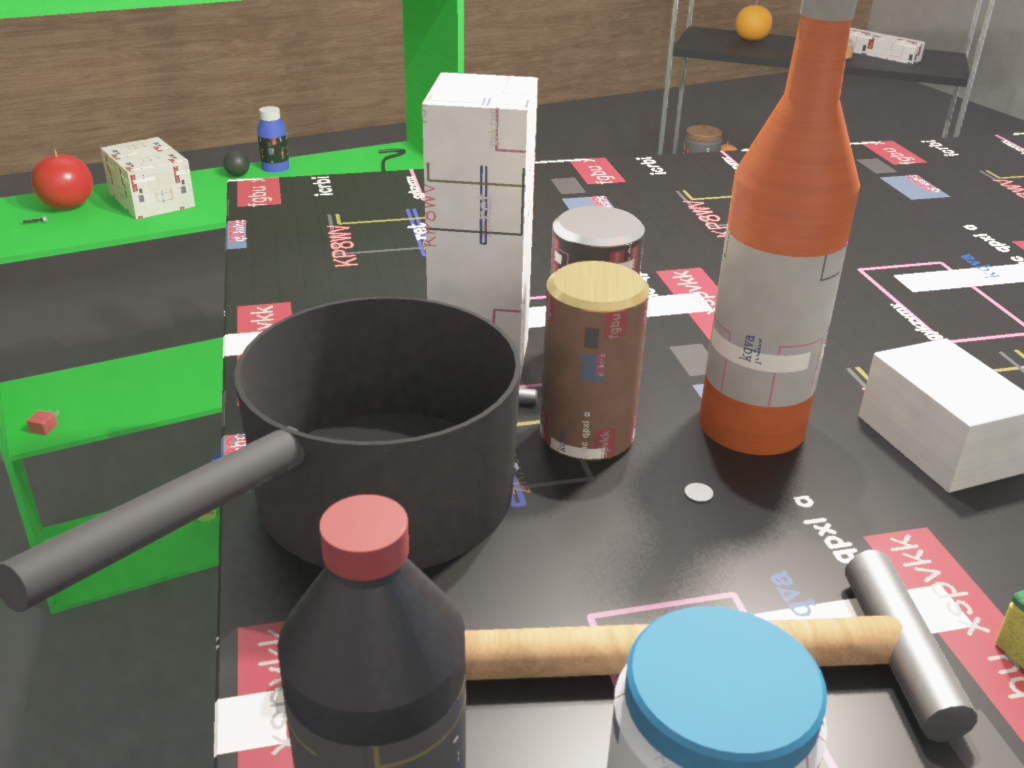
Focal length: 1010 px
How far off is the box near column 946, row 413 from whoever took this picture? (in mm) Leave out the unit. 653
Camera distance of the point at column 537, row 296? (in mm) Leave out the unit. 888
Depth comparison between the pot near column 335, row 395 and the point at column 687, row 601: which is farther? pot near column 335, row 395
